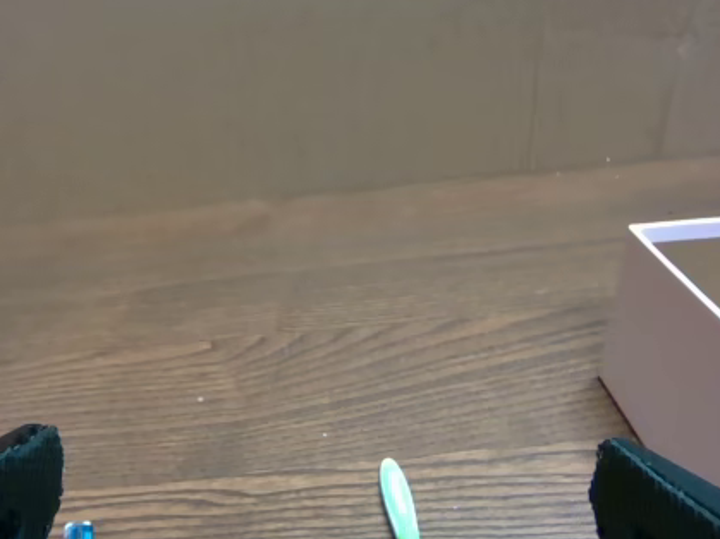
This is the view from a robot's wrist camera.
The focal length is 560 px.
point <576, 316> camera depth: 402 mm.
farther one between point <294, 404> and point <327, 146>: Point <327, 146>.
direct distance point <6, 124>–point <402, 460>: 521 mm.
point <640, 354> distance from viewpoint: 296 mm.
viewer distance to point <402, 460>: 303 mm.
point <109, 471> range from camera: 304 mm.
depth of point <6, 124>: 545 mm.
